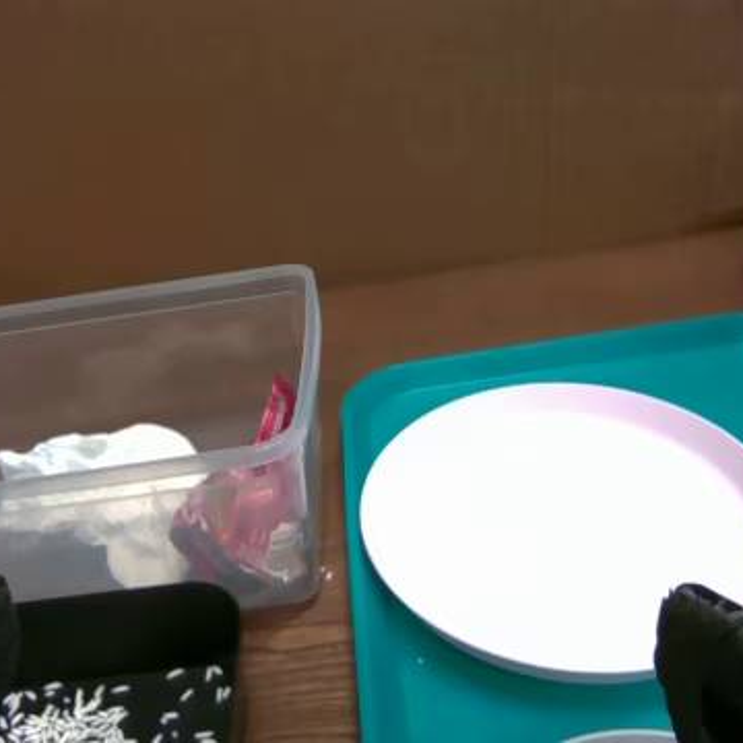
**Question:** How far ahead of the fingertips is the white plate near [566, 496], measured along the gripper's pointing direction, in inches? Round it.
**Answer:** The white plate near [566, 496] is 8 inches ahead.

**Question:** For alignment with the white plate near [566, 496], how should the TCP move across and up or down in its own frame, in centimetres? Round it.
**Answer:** Shift 11 centimetres right and 13 centimetres down.

